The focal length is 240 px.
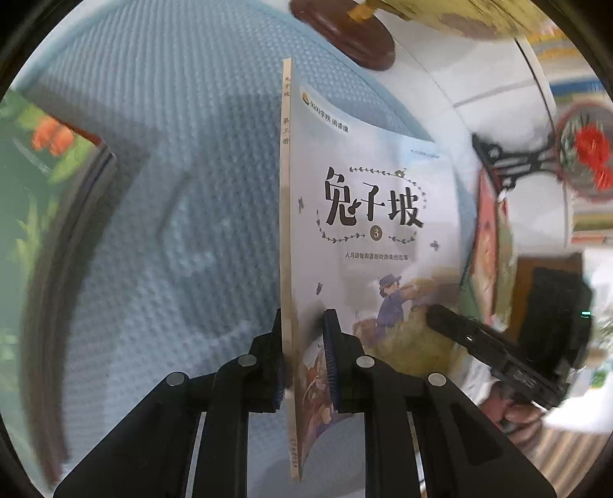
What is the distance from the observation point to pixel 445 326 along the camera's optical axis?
14.7 cm

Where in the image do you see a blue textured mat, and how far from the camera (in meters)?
(172,172), 0.102 meters

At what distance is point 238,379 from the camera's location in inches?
2.62

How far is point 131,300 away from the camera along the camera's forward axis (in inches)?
3.66

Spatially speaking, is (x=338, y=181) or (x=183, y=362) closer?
(x=183, y=362)

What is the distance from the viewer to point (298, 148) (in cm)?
11.1

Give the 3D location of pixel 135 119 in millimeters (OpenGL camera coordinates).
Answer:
(-93, 74, -88)

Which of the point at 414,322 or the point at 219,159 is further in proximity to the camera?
the point at 414,322

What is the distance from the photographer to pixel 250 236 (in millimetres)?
122

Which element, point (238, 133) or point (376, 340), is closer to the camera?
point (238, 133)

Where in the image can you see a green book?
(34, 184)

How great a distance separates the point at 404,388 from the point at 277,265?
90mm

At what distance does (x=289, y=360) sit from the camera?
9.1cm

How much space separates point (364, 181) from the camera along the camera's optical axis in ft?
0.49

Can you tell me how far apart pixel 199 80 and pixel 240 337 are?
15.4 cm

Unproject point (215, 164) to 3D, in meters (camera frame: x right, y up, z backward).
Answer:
(-0.047, 0.047, -0.112)

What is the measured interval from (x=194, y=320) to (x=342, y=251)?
0.09 meters

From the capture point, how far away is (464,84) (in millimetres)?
234

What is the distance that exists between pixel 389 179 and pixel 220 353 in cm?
16.1
